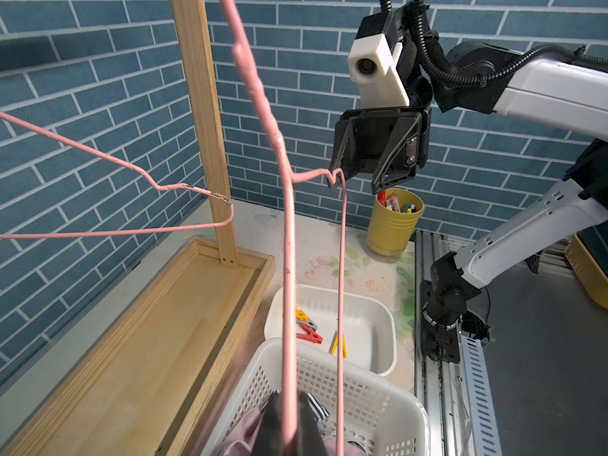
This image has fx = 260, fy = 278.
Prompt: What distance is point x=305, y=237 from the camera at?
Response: 79.9 cm

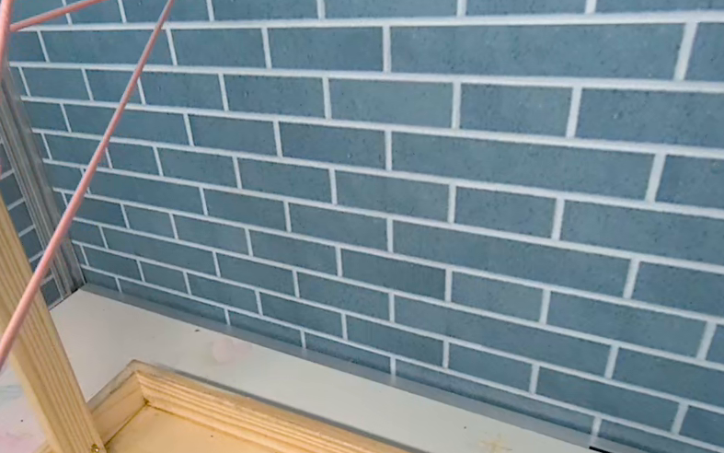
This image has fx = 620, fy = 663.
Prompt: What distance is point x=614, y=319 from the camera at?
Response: 58.5 cm

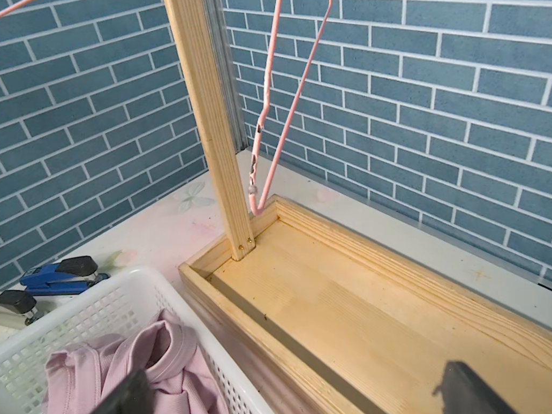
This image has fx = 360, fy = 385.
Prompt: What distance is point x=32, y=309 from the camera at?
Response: 63.9 cm

